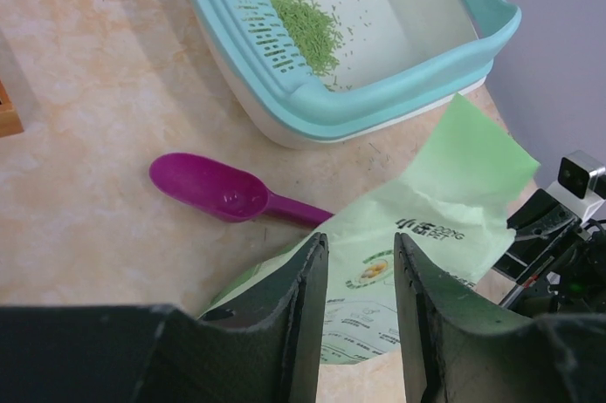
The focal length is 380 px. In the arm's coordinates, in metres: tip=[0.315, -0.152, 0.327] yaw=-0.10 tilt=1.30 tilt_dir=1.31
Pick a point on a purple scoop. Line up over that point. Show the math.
Purple scoop: pixel (222, 189)
Spot straight below the gripper: (214, 307)
Gap right in the image ~ -0.015 m (as if seen from straight overhead; perspective puts the point's pixel right of the landing spot)
Gap up in the image ~ 0.123 m
Image right, in the arm's axes = (cos(yaw), sin(yaw)) = (cos(-0.10), sin(-0.10)) = (0.995, -0.100)
Image up, in the arm's axes = (-sin(yaw), cos(yaw)) = (0.100, 0.995)
Move = gap right * image right + gap up * image up = -0.015 * (0.995, -0.100) + 0.123 * (0.100, 0.995) = (-0.003, 0.124) m
Target = tip + move = (0.315, -0.152) + (-0.003, 0.124) = (0.312, -0.028) m
Distance to move = sqrt((-0.003)**2 + 0.124**2) = 0.124 m
Lined up already (within 0.02 m)? 0.124 >= 0.02, so no
